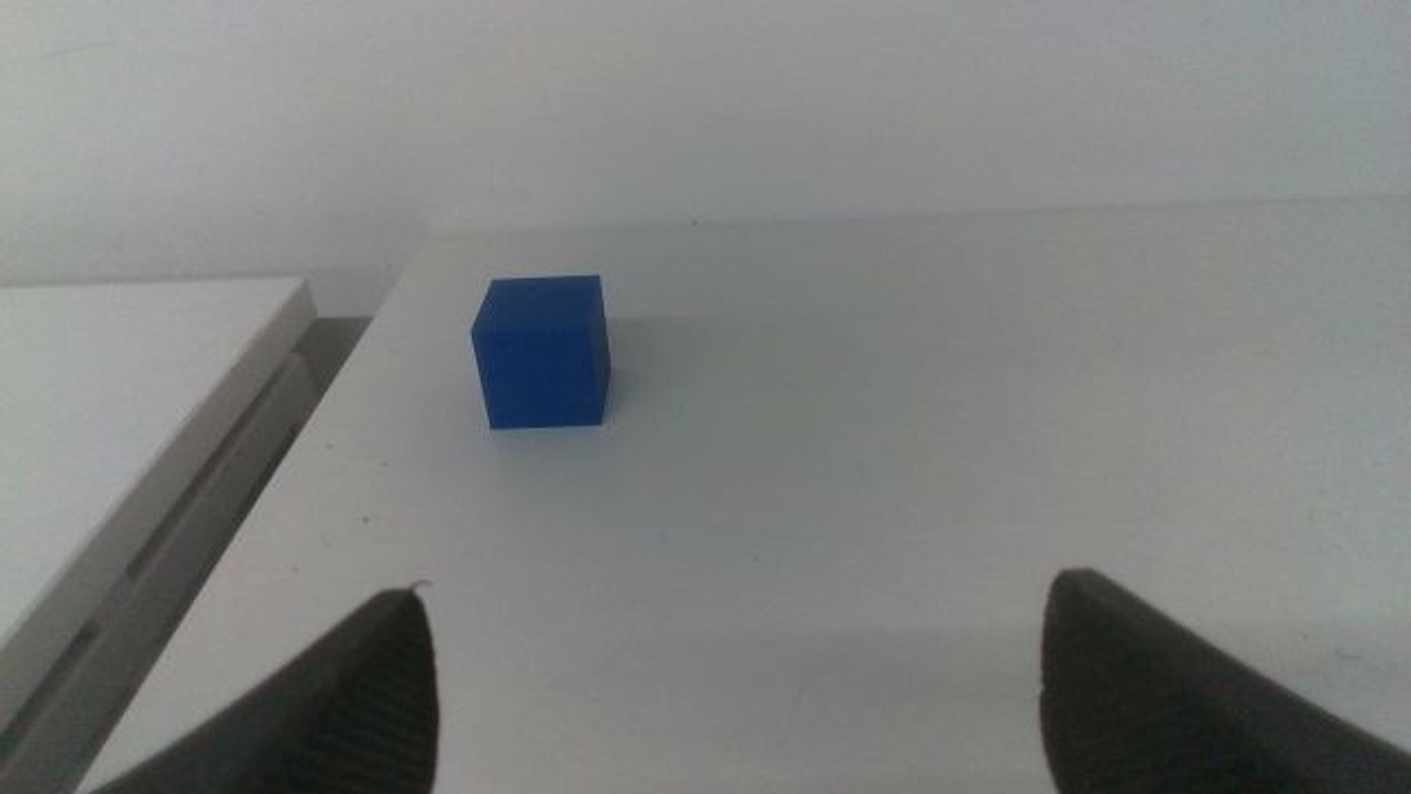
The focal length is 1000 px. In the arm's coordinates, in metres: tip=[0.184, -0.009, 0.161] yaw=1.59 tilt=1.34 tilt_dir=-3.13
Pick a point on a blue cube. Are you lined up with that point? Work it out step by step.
Blue cube: pixel (541, 320)
Going straight down, the gripper lands: below the image
Gap right in the image ≈ -0.070 m
Gap up in the image ≈ 0.277 m
Image right, in the arm's axes = (cos(yaw), sin(yaw)) = (cos(1.59), sin(1.59)) = (-0.019, 1.000)
Image up, in the arm's axes = (-sin(yaw), cos(yaw)) = (-1.000, -0.019)
Move = gap right * image right + gap up * image up = -0.070 * (-0.019, 1.000) + 0.277 * (-1.000, -0.019) = (-0.276, -0.075) m
Goal = tip + move = (0.184, -0.009) + (-0.276, -0.075) = (-0.092, -0.084) m
Distance to move = sqrt((-0.276)^2 + (-0.075)^2) = 0.286 m
Lined up (within 0.02 m)? 0.286 >= 0.02, so no
